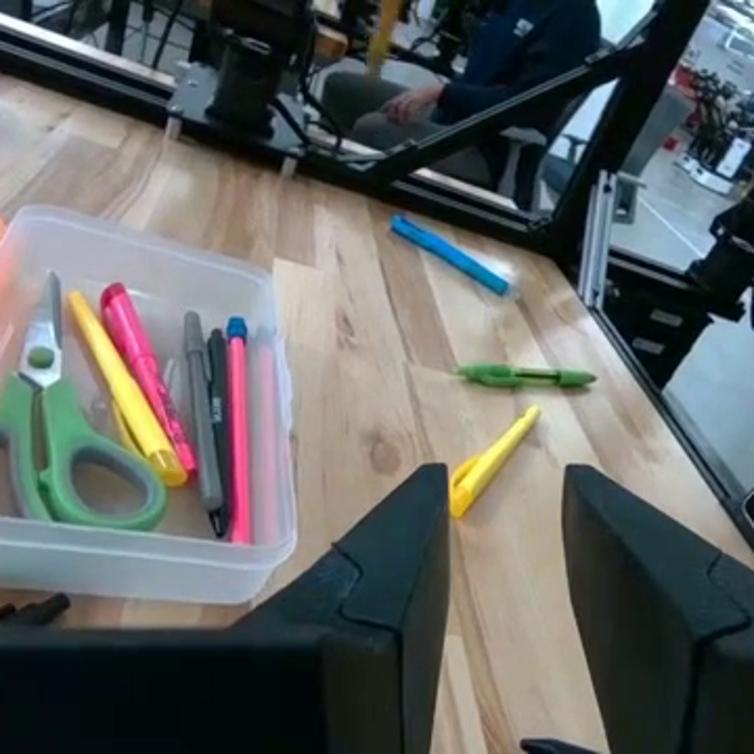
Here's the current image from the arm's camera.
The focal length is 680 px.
**Would the gripper's fingertips need to travel more than 68 cm in a straight line to reach the dark pen at x=193, y=342? Yes or no?**
no

**From the camera's perspective, does the hand sit right or left of the pink pen at x=124, y=327?**
right

**Judging by the camera view, is the yellow marker at x=139, y=426 within 44 cm of the gripper's fingertips, straight-line? Yes or no?**
yes

